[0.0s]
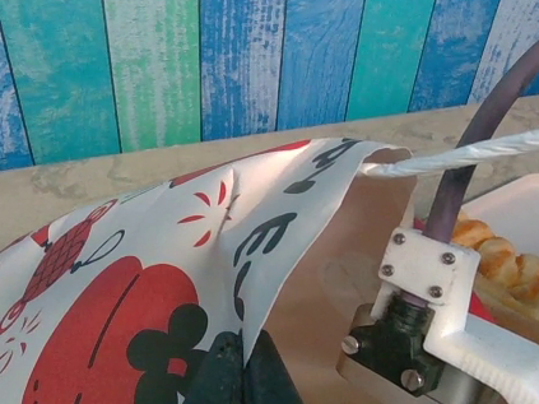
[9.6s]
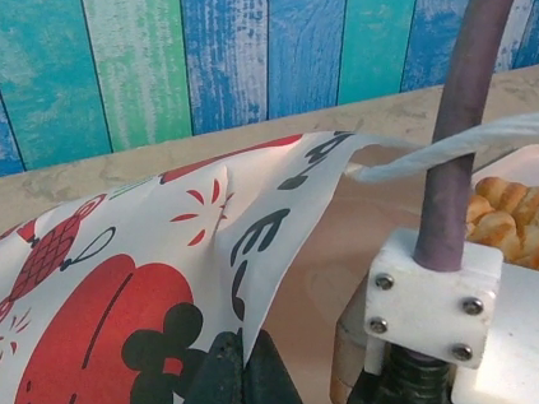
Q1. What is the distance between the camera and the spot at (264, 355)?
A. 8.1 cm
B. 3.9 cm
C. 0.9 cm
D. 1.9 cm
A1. A.

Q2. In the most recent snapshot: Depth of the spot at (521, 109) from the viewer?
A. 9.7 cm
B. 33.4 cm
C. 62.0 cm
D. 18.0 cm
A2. C.

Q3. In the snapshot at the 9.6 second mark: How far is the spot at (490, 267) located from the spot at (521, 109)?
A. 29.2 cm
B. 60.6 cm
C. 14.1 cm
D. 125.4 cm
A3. B.

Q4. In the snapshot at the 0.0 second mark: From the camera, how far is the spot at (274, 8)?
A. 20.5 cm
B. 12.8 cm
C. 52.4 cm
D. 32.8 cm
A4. C.

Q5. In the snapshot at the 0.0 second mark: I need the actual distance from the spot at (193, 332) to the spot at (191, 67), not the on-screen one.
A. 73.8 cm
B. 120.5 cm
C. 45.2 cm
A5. C.

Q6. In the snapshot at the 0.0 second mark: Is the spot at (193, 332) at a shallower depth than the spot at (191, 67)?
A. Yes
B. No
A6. A.

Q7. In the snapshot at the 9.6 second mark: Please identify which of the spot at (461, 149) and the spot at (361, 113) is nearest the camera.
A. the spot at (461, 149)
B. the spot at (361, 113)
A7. A.

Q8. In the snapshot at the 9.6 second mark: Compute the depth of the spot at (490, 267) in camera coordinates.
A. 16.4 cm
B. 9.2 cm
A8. B.

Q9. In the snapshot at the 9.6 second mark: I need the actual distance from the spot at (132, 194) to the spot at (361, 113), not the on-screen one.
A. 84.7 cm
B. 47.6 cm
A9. B.

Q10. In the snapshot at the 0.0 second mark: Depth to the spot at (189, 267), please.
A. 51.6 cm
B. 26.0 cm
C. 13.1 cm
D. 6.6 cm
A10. C.

